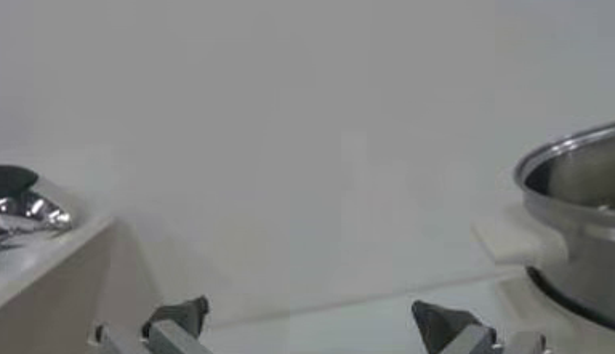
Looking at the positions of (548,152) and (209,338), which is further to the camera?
(209,338)

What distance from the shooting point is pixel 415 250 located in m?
0.72

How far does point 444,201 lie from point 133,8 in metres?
0.48

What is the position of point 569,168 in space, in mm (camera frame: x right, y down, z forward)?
(223, -7, 454)

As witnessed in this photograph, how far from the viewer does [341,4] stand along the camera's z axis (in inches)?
26.18

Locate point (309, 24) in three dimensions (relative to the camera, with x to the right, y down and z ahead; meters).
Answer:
(0.003, -0.193, 0.672)

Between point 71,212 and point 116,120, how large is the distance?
0.14 m

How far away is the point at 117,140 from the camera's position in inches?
28.33

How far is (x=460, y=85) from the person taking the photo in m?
0.67

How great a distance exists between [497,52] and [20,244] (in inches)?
25.23

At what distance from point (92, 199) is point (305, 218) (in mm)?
304

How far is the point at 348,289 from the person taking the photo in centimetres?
74.2

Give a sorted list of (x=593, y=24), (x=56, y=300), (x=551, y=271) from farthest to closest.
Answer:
1. (x=56, y=300)
2. (x=593, y=24)
3. (x=551, y=271)

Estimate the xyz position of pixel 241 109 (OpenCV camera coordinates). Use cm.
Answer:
(-8.9, -8.9, 70.0)

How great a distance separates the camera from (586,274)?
316 mm

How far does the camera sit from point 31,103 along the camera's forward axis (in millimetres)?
716

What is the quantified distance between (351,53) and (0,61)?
0.48 metres

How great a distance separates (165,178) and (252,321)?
0.24m

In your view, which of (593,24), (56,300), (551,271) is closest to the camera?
(551,271)

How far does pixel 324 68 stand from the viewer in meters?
0.68

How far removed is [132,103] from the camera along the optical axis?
0.71 meters

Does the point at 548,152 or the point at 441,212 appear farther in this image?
the point at 441,212

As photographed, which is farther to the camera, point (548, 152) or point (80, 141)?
point (80, 141)
